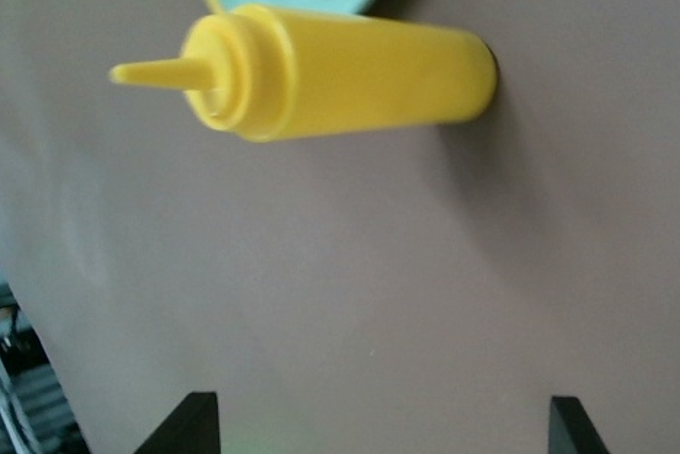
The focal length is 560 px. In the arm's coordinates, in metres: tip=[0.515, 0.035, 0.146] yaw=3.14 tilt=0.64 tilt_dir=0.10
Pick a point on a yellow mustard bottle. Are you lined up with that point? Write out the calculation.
Yellow mustard bottle: at (266, 73)
Spot straight below the gripper: (574, 280)
Gap right in the picture ~ -0.050 m
Gap up in the picture ~ 0.097 m
Picture right, in the arm's axes = (cos(yaw), sin(yaw)) = (cos(3.14), sin(3.14)) = (-1.000, 0.002)
Picture up, in the arm's axes = (-sin(yaw), cos(yaw)) = (-0.002, -1.000)
Move = gap right * picture right + gap up * picture up = -0.050 * (-1.000, 0.002) + 0.097 * (-0.002, -1.000) = (0.050, -0.097) m
New position = tip + move = (0.515, 0.035) + (0.050, -0.097) = (0.565, -0.062) m
Distance to move = sqrt(0.050**2 + (-0.097)**2) = 0.109 m
Lined up (within 0.02 m)? 0.109 >= 0.02, so no
